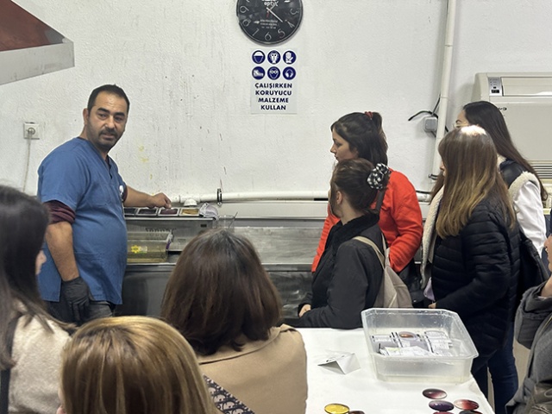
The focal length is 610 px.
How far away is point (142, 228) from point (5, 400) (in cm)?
176

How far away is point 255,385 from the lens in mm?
1215

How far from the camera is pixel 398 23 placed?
330 centimetres

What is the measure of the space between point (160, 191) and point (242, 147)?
53cm

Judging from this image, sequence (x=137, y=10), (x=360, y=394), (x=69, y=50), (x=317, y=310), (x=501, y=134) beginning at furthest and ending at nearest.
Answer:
1. (x=137, y=10)
2. (x=501, y=134)
3. (x=317, y=310)
4. (x=360, y=394)
5. (x=69, y=50)

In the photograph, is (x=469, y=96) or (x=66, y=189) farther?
(x=469, y=96)

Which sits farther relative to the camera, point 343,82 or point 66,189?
point 343,82

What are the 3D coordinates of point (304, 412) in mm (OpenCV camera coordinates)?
(63, 460, 1371)

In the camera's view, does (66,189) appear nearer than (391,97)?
Yes

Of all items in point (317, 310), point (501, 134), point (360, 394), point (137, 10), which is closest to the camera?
point (360, 394)

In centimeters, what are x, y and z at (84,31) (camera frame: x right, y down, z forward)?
(-102, -94, 328)

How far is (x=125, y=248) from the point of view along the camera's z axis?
98.5 inches

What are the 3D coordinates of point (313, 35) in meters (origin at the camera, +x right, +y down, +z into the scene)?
(0.20, -0.92, 3.30)

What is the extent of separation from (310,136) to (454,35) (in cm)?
94

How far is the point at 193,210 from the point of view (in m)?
3.14

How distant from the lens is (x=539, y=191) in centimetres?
237

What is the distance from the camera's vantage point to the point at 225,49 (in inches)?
131

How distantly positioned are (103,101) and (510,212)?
5.25 feet

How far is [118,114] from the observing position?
2490mm

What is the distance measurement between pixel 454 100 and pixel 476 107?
95 centimetres

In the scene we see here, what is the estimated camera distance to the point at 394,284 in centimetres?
210

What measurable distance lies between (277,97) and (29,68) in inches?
103

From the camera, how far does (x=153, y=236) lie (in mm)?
2932
